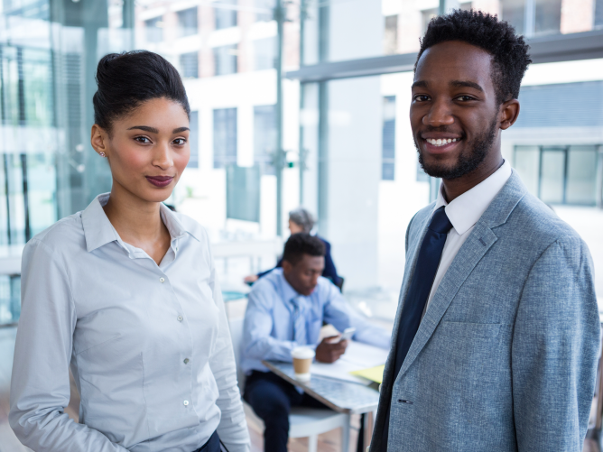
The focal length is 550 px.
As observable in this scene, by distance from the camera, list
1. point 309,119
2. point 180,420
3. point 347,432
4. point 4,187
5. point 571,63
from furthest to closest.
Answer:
point 309,119 > point 4,187 > point 571,63 > point 347,432 > point 180,420

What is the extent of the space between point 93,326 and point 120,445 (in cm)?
26

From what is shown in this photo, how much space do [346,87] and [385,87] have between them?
2.02 feet

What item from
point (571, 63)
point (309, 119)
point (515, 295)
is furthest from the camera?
point (309, 119)

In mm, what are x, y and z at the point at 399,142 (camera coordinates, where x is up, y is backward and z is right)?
(917, -6028, 1070)

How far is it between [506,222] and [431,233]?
21 cm

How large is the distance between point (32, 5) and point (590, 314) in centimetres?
598

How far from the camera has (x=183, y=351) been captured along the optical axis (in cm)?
124

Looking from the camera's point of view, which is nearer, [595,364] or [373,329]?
[595,364]

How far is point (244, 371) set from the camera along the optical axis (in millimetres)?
2871

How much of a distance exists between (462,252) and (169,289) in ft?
2.12

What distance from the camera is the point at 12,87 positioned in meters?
5.46

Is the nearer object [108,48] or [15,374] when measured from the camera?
[15,374]

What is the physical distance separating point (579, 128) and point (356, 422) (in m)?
3.00

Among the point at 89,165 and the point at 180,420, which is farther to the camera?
the point at 89,165

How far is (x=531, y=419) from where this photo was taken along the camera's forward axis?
93cm

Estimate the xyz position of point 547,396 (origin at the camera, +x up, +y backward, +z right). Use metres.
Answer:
(-0.28, -0.91, 0.41)

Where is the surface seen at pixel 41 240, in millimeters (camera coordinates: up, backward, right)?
(-30, -1149, -534)

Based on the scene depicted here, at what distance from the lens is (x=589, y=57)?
4.07m

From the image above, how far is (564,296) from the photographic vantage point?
0.91 m

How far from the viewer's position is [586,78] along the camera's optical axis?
4.31 m

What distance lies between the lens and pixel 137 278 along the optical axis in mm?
1232

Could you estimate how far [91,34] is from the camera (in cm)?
564
